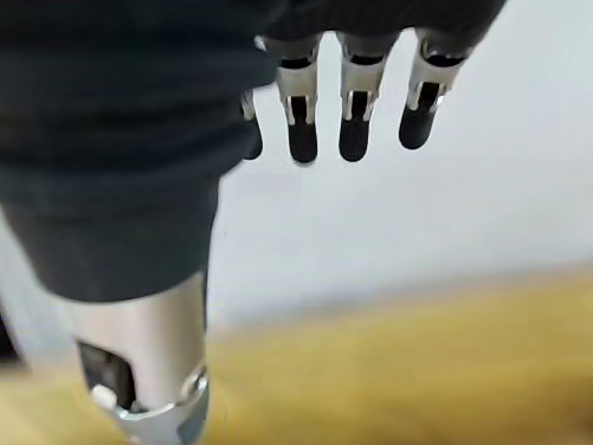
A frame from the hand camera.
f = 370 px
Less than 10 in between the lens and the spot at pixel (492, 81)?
Yes.
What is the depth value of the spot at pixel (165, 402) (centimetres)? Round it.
Approximately 7 cm.
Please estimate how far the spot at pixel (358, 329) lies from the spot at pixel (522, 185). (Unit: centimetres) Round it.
Approximately 10 cm.
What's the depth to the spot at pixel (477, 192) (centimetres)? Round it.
Approximately 17 cm.
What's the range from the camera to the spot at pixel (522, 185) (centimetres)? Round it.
Approximately 17 cm.
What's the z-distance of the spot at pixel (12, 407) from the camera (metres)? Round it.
Approximately 0.14 m.
